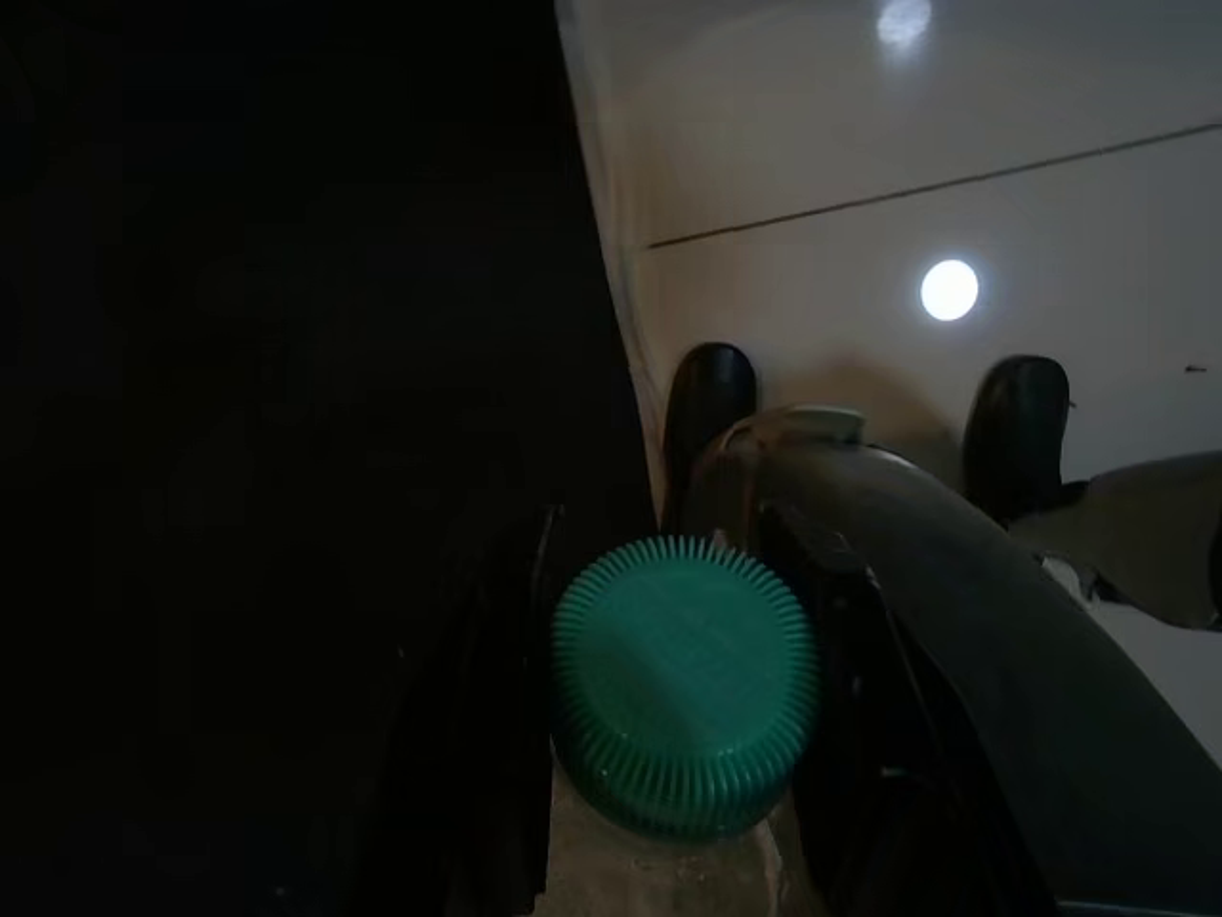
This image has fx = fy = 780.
Ignore everything else; how wide is the ribbed green cap at x=684, y=694 in cm?
I'd say 2.7 centimetres.
Looking at this photo, what's the depth of the ribbed green cap at x=684, y=694 in cm?
Looks like 7.7 centimetres.
